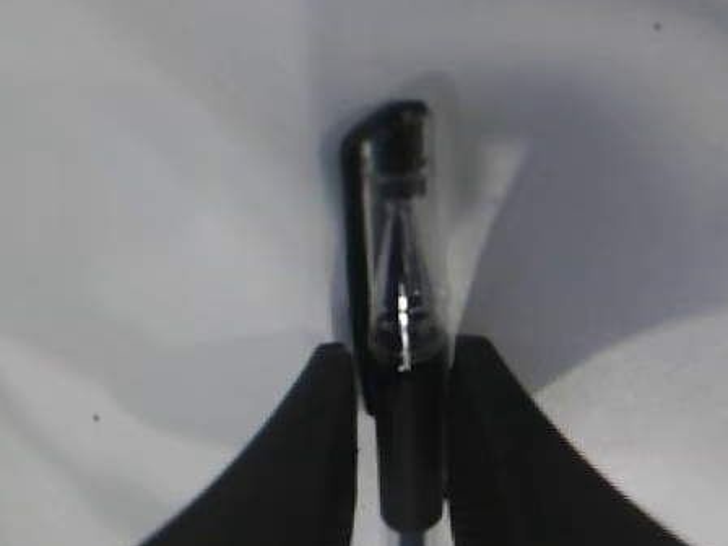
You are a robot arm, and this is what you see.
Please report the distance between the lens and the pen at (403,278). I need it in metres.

0.107 metres.

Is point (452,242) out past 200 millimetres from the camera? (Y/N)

N.

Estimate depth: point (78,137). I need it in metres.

0.118 metres.

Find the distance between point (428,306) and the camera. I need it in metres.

0.109 metres.

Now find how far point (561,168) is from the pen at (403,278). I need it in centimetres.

2.6 centimetres.

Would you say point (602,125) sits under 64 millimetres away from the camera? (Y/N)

N.

